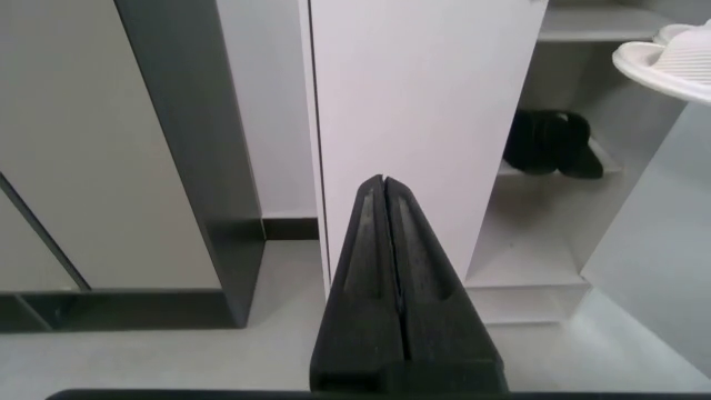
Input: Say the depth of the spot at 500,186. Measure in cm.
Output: Approx. 80.5 centimetres
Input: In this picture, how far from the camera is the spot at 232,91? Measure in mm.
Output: Approx. 669 millimetres
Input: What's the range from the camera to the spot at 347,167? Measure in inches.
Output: Approx. 18.8 inches
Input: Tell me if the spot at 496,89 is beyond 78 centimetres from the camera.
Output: Nope
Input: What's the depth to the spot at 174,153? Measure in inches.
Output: Approx. 18.4 inches
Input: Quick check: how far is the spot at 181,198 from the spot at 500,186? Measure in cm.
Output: Approx. 62.9 centimetres
